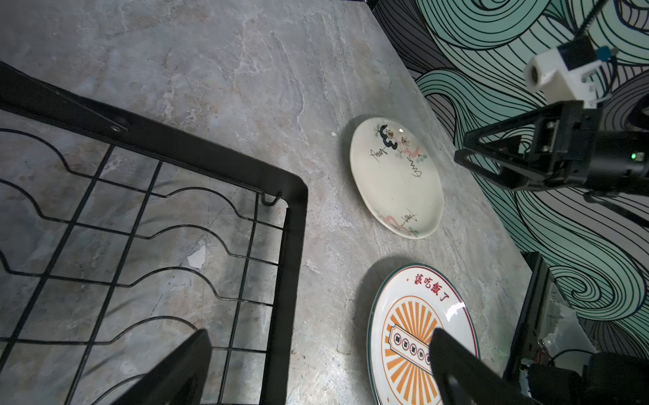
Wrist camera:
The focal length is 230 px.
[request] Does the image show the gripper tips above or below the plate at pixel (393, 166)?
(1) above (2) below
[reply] 2
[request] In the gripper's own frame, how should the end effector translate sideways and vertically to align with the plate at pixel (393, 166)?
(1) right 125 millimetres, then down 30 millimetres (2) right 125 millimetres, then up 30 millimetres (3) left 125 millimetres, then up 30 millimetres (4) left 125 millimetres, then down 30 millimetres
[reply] 1
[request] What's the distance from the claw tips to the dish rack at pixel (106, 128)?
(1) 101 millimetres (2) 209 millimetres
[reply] 2
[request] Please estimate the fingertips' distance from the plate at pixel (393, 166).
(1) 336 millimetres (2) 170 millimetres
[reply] 1
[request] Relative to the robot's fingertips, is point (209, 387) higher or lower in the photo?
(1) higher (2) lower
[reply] 2
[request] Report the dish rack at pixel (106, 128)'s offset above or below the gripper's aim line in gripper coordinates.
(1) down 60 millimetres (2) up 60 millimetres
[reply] 2
